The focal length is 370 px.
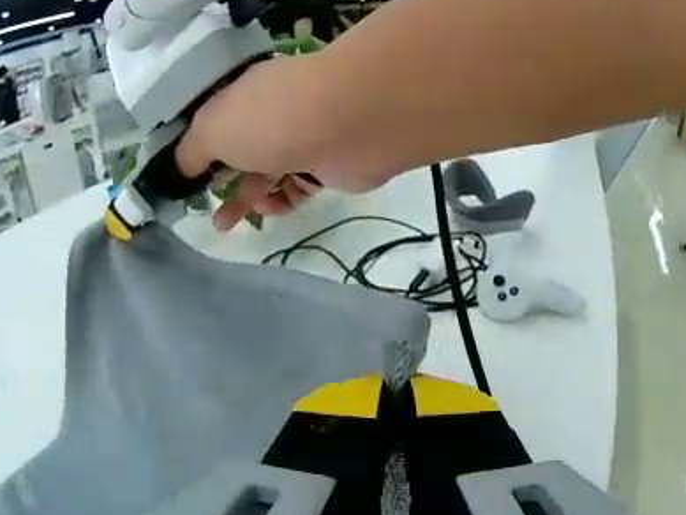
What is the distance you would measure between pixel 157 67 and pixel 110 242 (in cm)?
14.5

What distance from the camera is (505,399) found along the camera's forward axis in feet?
1.030

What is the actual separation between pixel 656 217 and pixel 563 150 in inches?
81.80

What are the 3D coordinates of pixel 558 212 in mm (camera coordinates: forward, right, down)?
(616, 401, -77)

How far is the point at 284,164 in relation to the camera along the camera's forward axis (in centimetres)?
14.0

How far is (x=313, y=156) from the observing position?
5.16 inches

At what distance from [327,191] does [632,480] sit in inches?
54.62

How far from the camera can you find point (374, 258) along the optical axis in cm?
53.8

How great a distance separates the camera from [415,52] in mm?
91

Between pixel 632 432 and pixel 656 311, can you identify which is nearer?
pixel 632 432

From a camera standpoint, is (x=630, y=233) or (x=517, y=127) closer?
(x=517, y=127)

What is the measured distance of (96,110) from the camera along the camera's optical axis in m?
2.008

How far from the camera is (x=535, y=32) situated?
0.234 ft

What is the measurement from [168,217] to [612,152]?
101.6 cm

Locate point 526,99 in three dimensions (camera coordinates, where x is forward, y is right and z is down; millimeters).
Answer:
(86, 49, -42)

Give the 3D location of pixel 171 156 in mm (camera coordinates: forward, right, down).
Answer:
(168, -87, -46)

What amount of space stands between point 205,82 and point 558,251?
21.36 inches

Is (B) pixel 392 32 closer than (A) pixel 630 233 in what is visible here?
Yes

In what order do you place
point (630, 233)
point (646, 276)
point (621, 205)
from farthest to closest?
point (621, 205), point (630, 233), point (646, 276)

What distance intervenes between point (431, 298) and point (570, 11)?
0.398m

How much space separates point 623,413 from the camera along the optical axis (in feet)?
3.548

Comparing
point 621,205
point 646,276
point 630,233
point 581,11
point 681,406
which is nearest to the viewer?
point 581,11

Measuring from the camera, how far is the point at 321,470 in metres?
0.070
